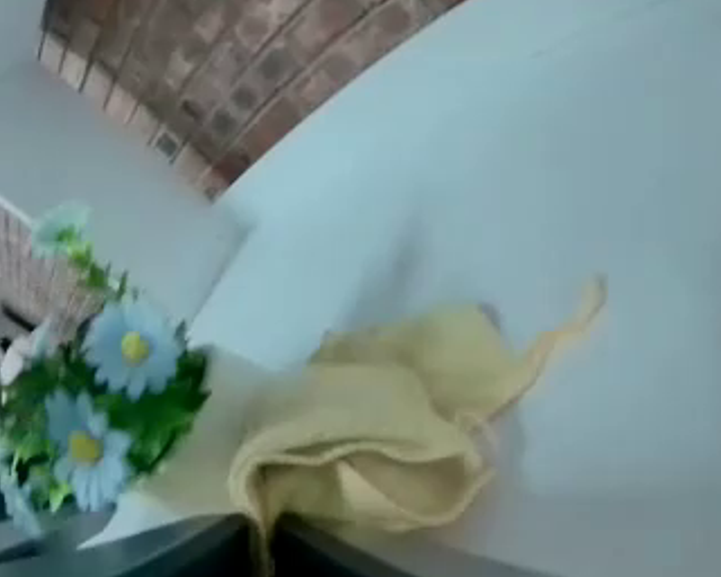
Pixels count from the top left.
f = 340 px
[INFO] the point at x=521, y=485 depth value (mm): 118
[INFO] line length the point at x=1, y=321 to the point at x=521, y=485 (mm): 2749
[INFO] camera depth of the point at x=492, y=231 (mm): 220
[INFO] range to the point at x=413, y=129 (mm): 372
